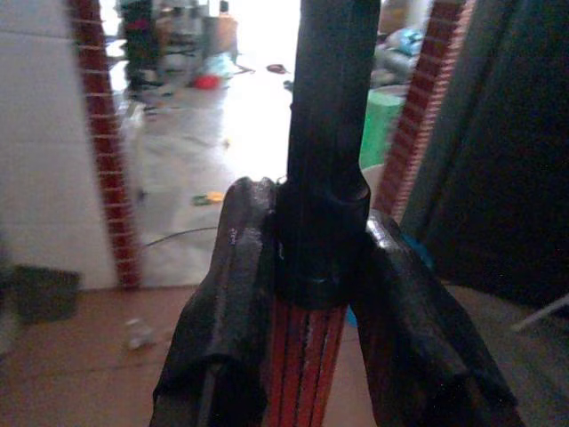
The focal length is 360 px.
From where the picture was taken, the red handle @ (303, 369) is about ten centimetres away.
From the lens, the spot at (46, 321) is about one hundred two centimetres away.
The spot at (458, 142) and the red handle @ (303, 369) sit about one hundred seventeen centimetres from each other.
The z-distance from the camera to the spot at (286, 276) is nine centimetres.
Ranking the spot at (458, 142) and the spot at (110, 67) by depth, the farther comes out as the spot at (458, 142).
